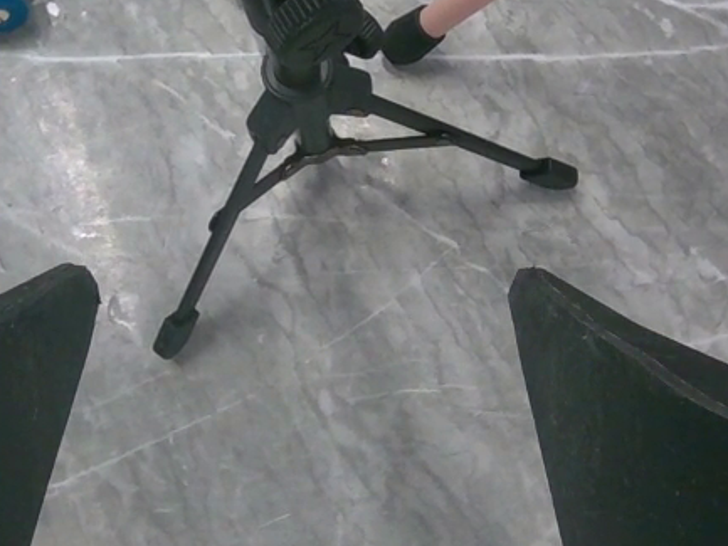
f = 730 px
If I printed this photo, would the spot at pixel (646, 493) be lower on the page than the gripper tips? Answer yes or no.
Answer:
Yes.
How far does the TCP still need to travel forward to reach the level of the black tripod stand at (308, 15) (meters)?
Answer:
0.043 m.
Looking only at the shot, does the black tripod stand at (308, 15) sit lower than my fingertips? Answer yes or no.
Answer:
No.
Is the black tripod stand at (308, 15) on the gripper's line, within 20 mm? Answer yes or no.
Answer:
No.
